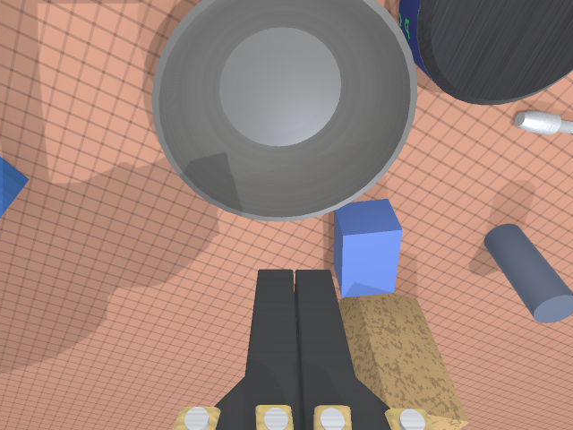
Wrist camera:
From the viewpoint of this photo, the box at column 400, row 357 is 0.272 m away.
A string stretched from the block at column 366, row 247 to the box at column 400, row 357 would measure 0.081 m.
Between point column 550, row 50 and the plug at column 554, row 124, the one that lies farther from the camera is the plug at column 554, row 124.
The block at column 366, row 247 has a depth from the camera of 0.248 m.
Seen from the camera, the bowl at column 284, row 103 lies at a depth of 0.217 m.
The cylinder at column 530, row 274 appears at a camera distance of 0.254 m.
